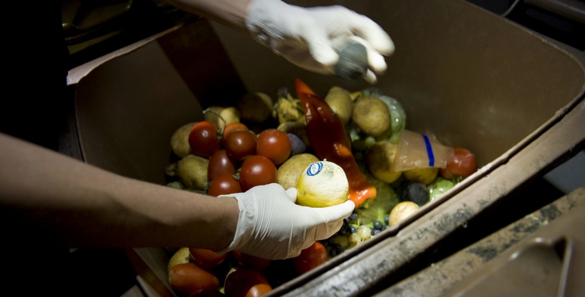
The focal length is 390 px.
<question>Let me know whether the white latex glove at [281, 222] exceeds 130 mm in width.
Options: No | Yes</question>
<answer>No</answer>
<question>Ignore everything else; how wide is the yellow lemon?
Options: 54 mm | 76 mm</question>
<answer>76 mm</answer>
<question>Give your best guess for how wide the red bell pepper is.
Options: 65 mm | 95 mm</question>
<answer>65 mm</answer>
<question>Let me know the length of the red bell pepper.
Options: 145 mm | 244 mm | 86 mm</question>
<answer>244 mm</answer>
